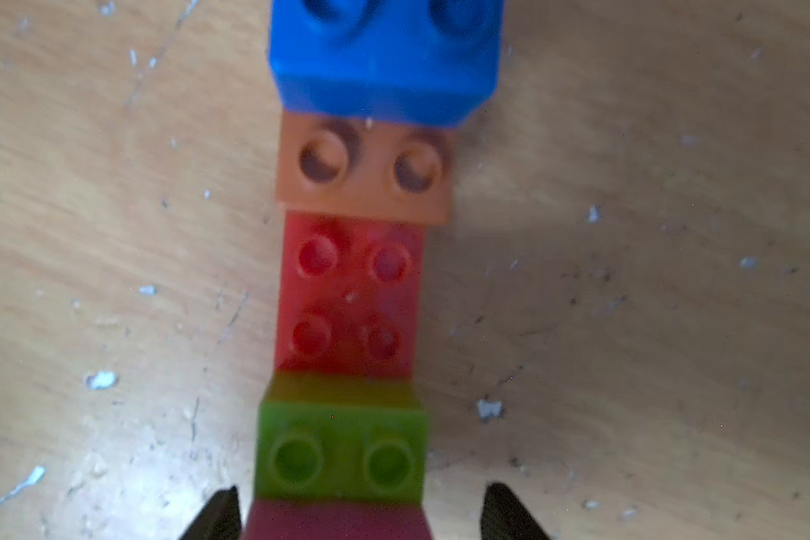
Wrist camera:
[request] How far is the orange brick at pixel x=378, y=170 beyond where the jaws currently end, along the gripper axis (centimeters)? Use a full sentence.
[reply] In the gripper's forward direction, the gap from the tips to the orange brick at pixel x=378, y=170 measures 2.4 cm.
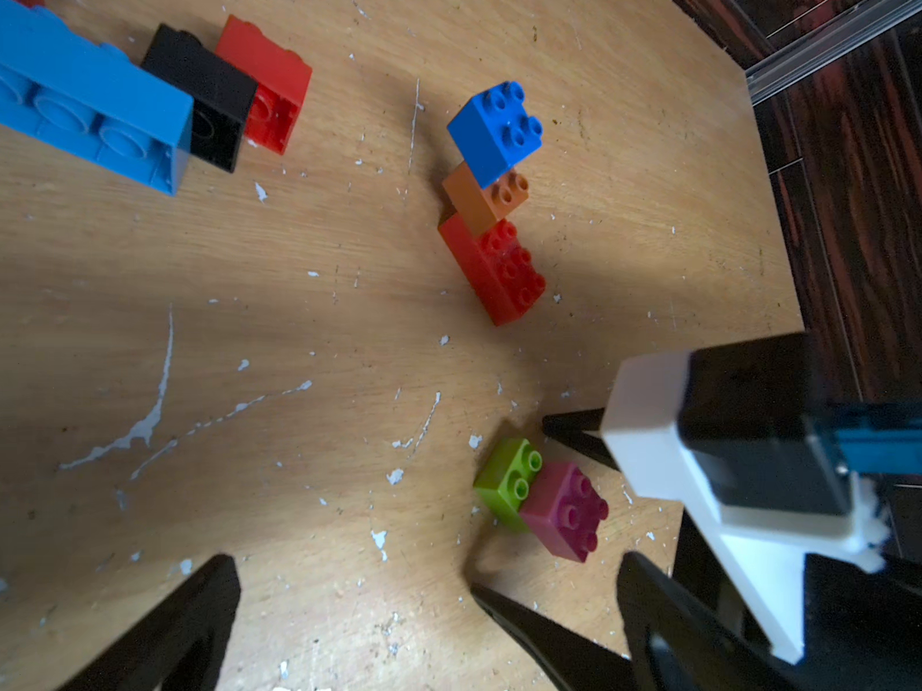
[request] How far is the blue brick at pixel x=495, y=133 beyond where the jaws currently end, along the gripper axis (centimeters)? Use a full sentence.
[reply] In the gripper's forward direction, the gap from the tips to the blue brick at pixel x=495, y=133 measures 13.0 cm.
